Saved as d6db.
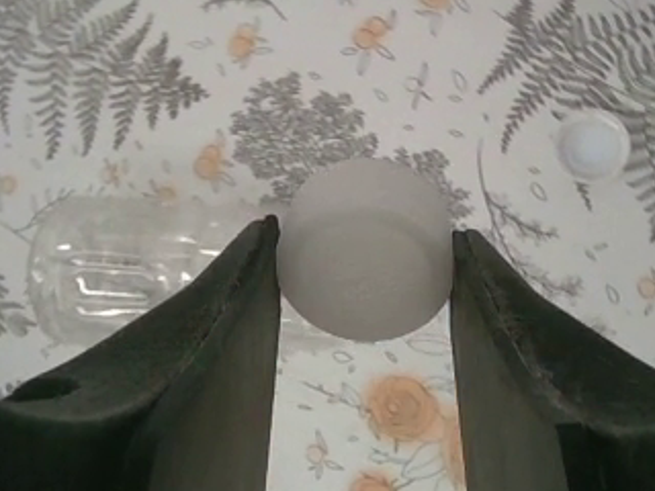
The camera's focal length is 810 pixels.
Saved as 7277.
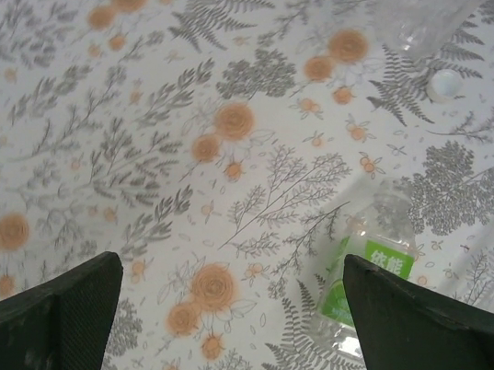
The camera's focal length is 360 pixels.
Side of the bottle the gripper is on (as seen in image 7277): left
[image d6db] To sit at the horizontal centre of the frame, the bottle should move right.
